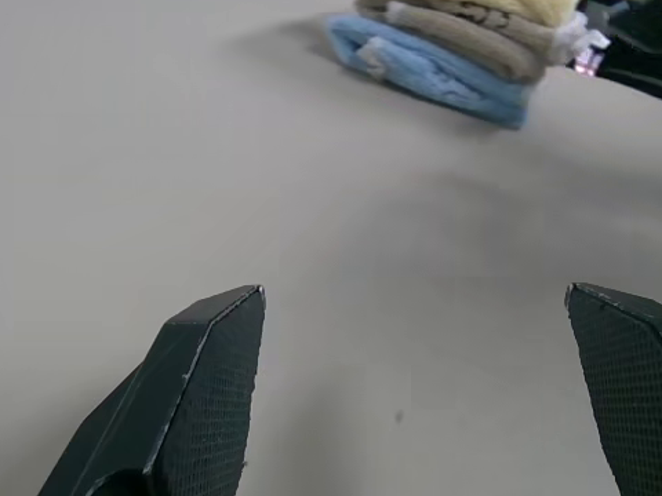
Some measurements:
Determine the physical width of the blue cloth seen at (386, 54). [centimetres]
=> ~3.8cm.
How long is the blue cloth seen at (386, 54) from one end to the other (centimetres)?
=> ~16.5cm.
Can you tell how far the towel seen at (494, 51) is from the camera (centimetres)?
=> ~38.2cm.
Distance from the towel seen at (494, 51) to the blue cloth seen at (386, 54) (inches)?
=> ~3.0in.
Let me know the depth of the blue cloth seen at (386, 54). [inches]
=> ~15.7in.
